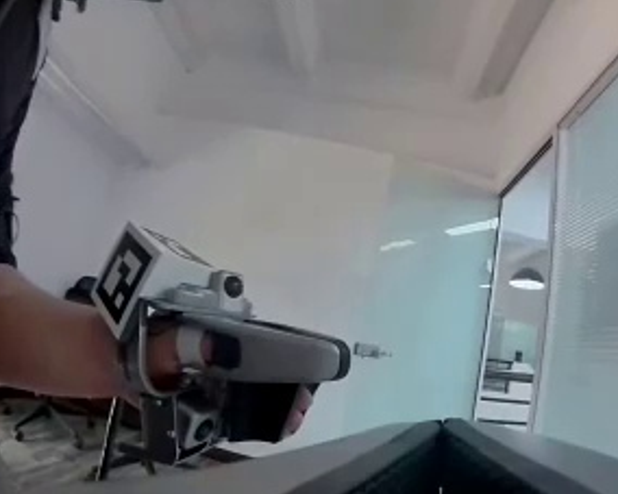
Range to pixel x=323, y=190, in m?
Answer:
2.149 m
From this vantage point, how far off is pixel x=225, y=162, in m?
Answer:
2.393 m
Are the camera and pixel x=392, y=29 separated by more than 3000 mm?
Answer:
no
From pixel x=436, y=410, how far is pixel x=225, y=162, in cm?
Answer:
212.6 cm
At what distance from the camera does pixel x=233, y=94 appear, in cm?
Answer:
271.8 cm
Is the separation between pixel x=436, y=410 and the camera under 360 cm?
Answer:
yes
